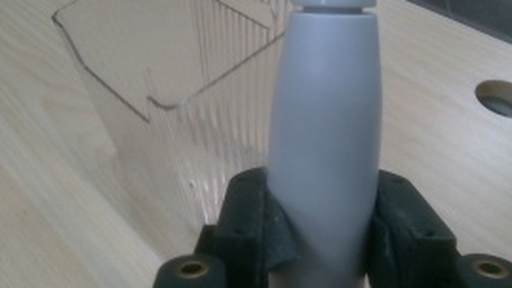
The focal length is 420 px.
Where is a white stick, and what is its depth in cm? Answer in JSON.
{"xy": [326, 105], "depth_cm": 7.9}
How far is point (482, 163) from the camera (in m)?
0.302
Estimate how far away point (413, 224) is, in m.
0.077
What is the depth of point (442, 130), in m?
0.324
